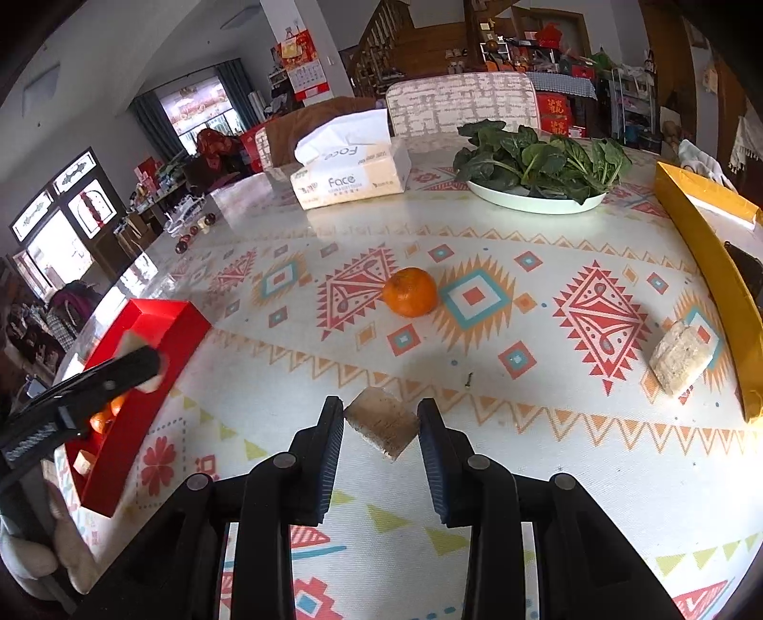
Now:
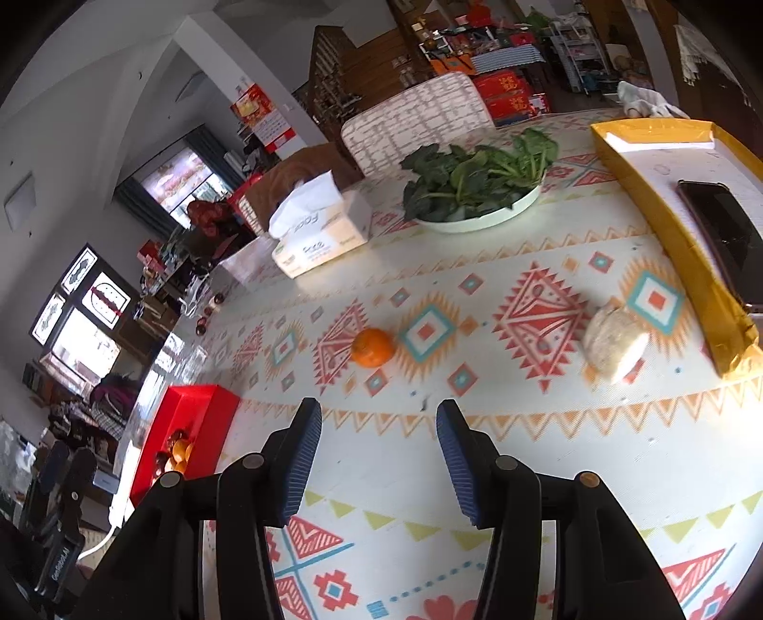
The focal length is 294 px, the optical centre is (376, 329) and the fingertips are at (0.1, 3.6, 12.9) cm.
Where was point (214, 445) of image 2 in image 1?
[166, 376]
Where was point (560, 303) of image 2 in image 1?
[622, 308]
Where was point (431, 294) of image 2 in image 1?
[481, 259]
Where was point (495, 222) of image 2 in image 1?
[555, 211]
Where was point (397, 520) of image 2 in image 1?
[415, 523]
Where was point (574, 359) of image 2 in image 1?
[635, 367]
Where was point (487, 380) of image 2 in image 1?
[546, 367]
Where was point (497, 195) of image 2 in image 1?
[573, 183]
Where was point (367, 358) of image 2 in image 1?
[408, 300]
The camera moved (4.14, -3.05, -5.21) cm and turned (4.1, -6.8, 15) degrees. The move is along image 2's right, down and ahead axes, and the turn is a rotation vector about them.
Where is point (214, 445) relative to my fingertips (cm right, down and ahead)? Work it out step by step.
Match in image 1: (166, 376)
Lens distortion: significant, but it mostly cancels in the depth
With the camera's turn undone = (166, 376) rotated by (-4.1, 6.8, -15) degrees = (231, 440)
Disparity in x = 231 - 214 = 17 px
Pixels from centre = 231 - 376 = -145 px
Depth = (focal length · move right - pixels from centre · move ahead) / disparity = (294 · 4.14 - (-145) · (-5.21)) / 17 = (1217.16 - 755.45) / 17 = 461.71 / 17 = 27.2 cm
Right of the camera ≈ -18.1 cm
Down from the camera ≈ 12.9 cm
From the fingertips = (right, down, depth) - fingertips = (-18.1, 12.9, 27.2) - (0.1, 3.6, 12.9) = (-18.2, 9.3, 14.3) cm
Between the fingers? no
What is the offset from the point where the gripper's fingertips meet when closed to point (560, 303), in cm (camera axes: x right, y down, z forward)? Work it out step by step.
Match in image 1: (622, 308)
Lens distortion: too large to triangulate
Depth ≈ 18.0 cm
Right of the camera ≈ 13.1 cm
Down from the camera ≈ -1.8 cm
From the fingertips = (right, down, depth) - fingertips = (13.1, -1.8, 18.0) - (0.1, 3.6, 12.9) = (13.0, -5.4, 5.1) cm
Between the fingers? no
